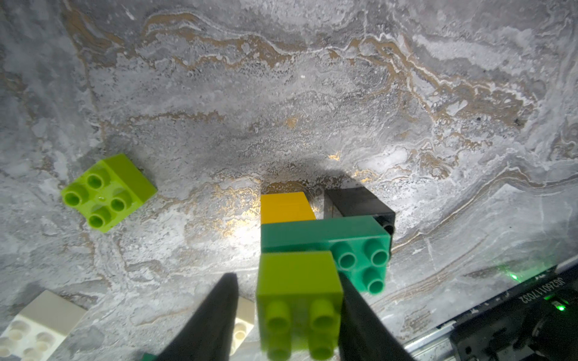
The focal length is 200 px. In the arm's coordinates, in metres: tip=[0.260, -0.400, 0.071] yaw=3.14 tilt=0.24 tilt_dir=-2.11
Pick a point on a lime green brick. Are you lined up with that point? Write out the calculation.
Lime green brick: at (109, 192)
Where the gripper would land: (285, 288)
Error right in the image ~ -0.097 m
Error up in the image ~ 0.034 m
Image right, in the arm's axes = (cos(yaw), sin(yaw)) = (cos(3.14), sin(3.14)) = (-1.000, 0.002)
Image up, in the arm's axes = (-sin(yaw), cos(yaw)) = (-0.002, -1.000)
Move = error right * image right + error up * image up = -0.097 * (-1.000, 0.002) + 0.034 * (-0.002, -1.000) = (0.097, -0.034) m
Target = tip + move = (0.260, -0.400) + (0.097, -0.034) = (0.357, -0.434) m
Distance to move = sqrt(0.097**2 + (-0.034)**2) = 0.103 m
Lined up (within 0.02 m)? 0.103 >= 0.02, so no
